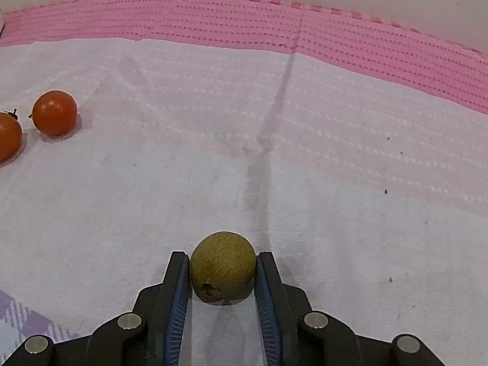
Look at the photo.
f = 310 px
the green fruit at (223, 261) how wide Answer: Approximately 2.4 centimetres.
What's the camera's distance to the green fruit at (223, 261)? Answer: Approximately 11.0 centimetres.
